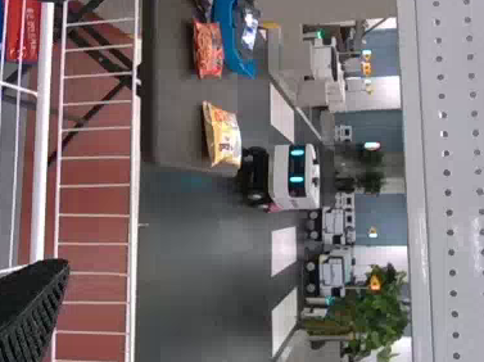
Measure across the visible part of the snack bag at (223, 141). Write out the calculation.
True size ≈ 16.5 cm
Edge pixels: (219, 108), (227, 162)
Size in the image = √((227 - 219)² + (162 - 108)²) = 55 px
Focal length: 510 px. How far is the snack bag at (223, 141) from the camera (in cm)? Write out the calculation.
Distance from the camera = focal length · true size / size in the image = 510 · 16.5 / 55 = 153.0 cm
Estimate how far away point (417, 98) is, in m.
0.420
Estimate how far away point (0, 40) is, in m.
0.484
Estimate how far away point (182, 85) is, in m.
1.353
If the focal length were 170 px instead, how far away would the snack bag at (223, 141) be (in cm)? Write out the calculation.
Distance from the camera = focal length · true size / size in the image = 170 · 16.5 / 55 = 51.0 cm
